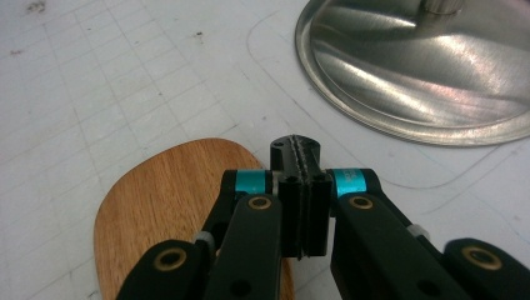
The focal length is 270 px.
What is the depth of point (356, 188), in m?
0.074
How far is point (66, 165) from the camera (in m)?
0.140
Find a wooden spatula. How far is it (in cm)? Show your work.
Position in the image: (169, 211)
Opposite edges: (95, 254), (239, 145)
Size in the image = √((239 − 95)² + (254 − 145)²) = 181 px
True size ≈ 7.3 cm
Distance = focal length × true size ÷ size in the image = 270 × 7.3 ÷ 181 = 10.9 cm
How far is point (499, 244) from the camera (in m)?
0.099
